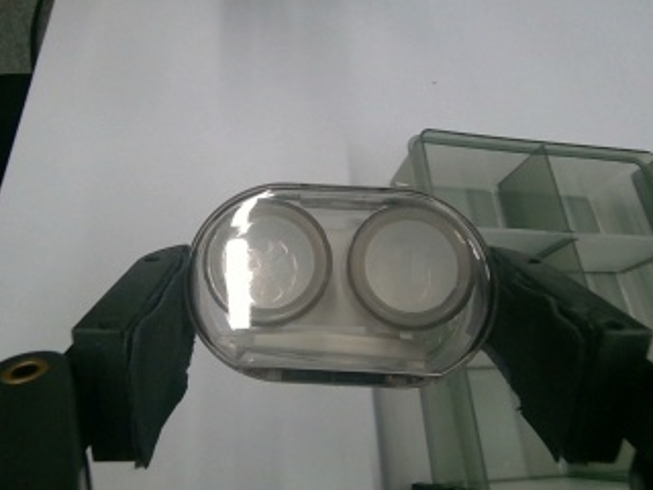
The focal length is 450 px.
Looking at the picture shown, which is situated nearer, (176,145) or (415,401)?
(415,401)

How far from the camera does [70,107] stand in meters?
0.209

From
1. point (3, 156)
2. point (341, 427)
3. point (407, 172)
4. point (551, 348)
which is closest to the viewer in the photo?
point (551, 348)

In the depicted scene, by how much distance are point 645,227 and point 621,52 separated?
0.177m

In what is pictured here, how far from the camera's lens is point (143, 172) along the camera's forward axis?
0.204 m

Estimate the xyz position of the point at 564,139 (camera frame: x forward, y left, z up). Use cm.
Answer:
(28.5, -14.8, 6.6)

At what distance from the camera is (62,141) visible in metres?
0.200

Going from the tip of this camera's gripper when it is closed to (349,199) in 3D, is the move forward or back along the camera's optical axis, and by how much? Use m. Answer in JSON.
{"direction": "back", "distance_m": 0.024}

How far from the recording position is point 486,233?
188 mm

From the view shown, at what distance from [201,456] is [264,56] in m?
0.208

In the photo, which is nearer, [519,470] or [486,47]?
[519,470]

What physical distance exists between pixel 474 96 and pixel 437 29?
5.7cm

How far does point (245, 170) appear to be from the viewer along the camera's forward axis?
0.219 meters

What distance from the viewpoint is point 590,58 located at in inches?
12.90

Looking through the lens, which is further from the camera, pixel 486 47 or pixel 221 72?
pixel 486 47

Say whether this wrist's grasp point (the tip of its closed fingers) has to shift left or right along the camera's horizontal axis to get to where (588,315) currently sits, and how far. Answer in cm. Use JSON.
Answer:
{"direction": "right", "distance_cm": 3.8}

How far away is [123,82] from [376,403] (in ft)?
0.652

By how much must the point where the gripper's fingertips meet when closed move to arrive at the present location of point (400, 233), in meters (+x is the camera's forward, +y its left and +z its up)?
(-0.027, -0.013, 0.009)

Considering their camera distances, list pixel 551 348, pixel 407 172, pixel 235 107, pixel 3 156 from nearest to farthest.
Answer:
pixel 551 348
pixel 407 172
pixel 235 107
pixel 3 156

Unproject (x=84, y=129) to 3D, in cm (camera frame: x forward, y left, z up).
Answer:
(20.6, 11.7, 5.6)

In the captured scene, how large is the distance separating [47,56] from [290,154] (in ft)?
0.440

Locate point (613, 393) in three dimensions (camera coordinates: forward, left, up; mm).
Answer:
(68, -42, -22)

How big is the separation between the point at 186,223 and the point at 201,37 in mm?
117

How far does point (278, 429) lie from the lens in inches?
6.88

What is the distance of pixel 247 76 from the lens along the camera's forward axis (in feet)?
0.797

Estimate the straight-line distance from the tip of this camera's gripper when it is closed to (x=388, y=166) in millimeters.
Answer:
142

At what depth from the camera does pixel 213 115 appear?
227 mm
